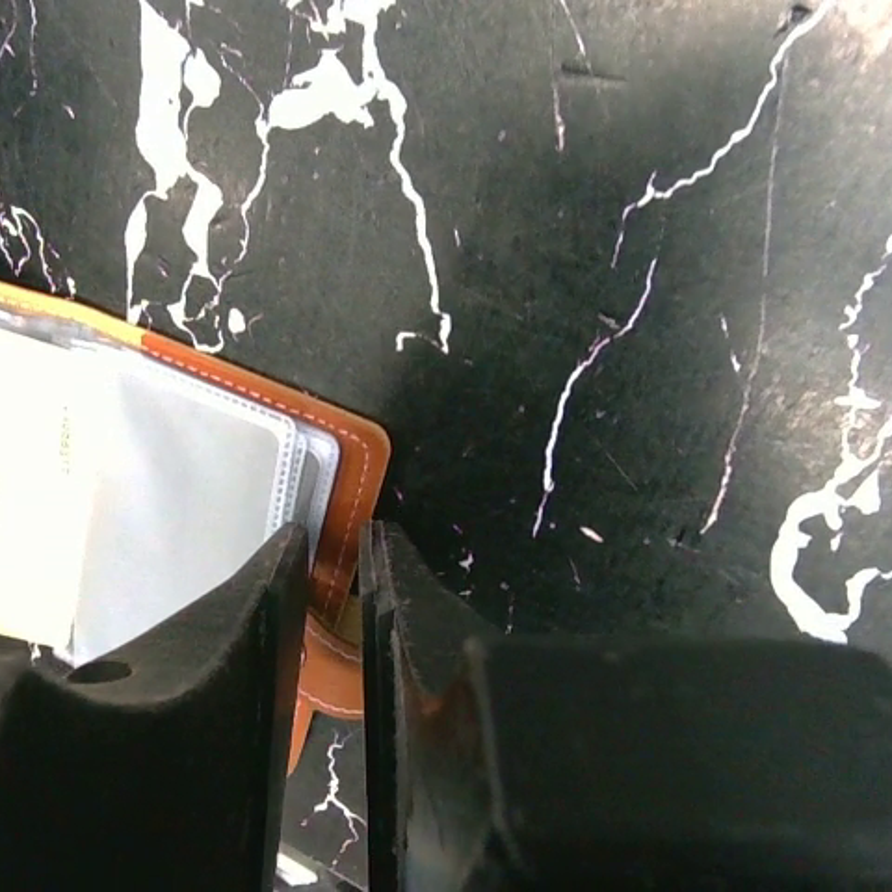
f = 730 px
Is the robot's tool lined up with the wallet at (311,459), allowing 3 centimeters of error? Yep
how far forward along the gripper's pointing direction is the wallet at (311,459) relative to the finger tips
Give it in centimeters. I'd say 0.7 centimeters.
